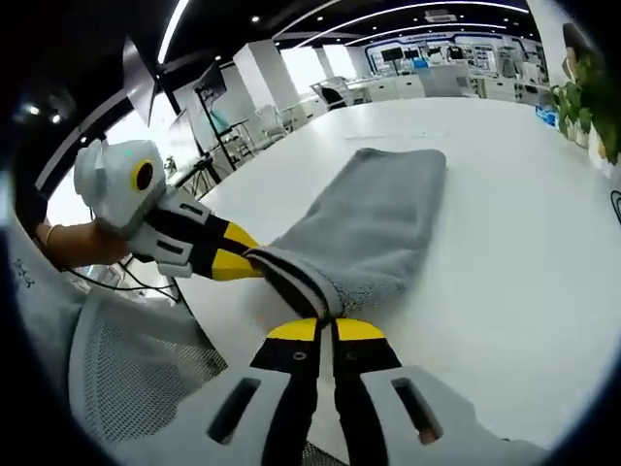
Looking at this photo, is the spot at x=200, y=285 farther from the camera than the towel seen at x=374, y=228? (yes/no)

Yes.

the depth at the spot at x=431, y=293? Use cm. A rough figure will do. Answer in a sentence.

The estimated depth of the spot at x=431, y=293 from the camera is 16 cm.

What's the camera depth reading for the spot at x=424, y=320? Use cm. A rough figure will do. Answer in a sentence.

The camera's distance to the spot at x=424, y=320 comes out to 15 cm.

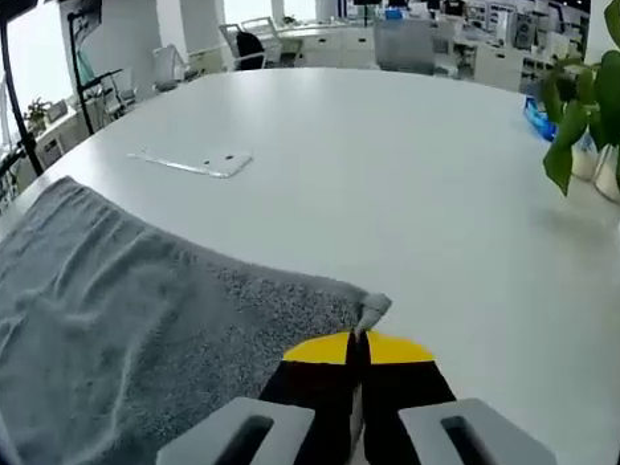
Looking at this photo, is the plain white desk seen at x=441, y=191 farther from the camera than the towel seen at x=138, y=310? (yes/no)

Yes.

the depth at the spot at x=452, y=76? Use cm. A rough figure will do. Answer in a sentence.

The estimated depth of the spot at x=452, y=76 from the camera is 162 cm.

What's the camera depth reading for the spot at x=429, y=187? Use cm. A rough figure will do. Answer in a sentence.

The camera's distance to the spot at x=429, y=187 comes out to 27 cm.

